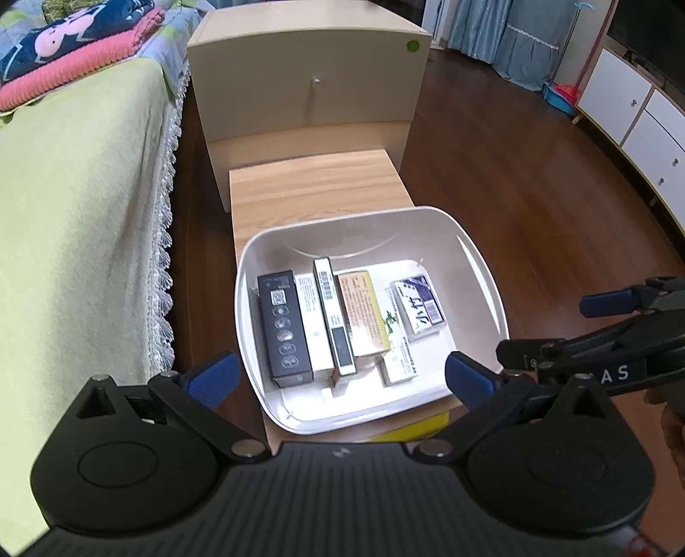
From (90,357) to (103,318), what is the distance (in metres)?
0.059

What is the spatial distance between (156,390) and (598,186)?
1552 millimetres

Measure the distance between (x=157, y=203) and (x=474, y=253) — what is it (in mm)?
571

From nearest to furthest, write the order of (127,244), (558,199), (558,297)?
(127,244) < (558,297) < (558,199)

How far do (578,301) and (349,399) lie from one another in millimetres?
698

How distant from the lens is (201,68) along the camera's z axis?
365mm

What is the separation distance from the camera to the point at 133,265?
406 mm

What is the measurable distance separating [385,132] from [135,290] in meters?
0.508

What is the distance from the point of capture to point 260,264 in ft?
1.196

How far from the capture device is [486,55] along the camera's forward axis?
1.533m

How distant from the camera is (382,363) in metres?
0.381

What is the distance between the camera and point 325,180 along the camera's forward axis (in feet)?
1.789

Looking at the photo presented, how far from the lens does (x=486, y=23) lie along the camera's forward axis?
134.3cm

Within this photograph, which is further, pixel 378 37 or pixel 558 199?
pixel 558 199

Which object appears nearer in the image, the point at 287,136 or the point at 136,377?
the point at 136,377

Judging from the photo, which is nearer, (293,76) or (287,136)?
(293,76)

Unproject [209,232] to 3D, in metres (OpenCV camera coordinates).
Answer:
(-0.308, -0.104, 0.720)

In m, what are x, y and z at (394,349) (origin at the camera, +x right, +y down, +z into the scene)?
(0.068, 0.091, 0.383)

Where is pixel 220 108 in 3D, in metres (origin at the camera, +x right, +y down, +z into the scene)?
(-0.187, -0.265, 0.435)

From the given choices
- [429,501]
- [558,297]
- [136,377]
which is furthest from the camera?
[558,297]

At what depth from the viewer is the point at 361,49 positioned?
0.405 m

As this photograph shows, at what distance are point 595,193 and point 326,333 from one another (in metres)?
1.300

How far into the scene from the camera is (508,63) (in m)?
1.442
